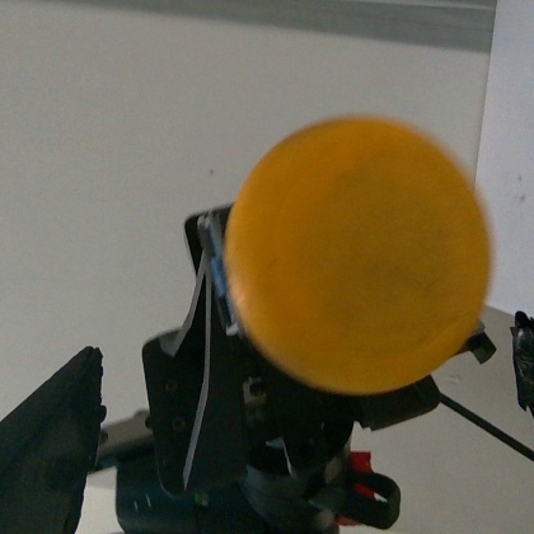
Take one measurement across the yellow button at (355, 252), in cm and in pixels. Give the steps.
Actual size ≈ 4.4 cm
Edge pixels: (323, 122), (390, 389)
Size in pixels = √((390 − 323)² + (389 − 122)²) = 275 px
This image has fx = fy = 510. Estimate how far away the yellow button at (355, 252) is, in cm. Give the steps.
Depth = focal length × actual size ÷ size in pixels = 510 × 4.4 ÷ 275 = 8.2 cm
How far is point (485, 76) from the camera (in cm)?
78.7
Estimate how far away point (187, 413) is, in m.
0.178
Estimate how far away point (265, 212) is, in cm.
7.5
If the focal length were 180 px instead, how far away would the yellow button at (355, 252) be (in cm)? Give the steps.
Depth = focal length × actual size ÷ size in pixels = 180 × 4.4 ÷ 275 = 2.9 cm
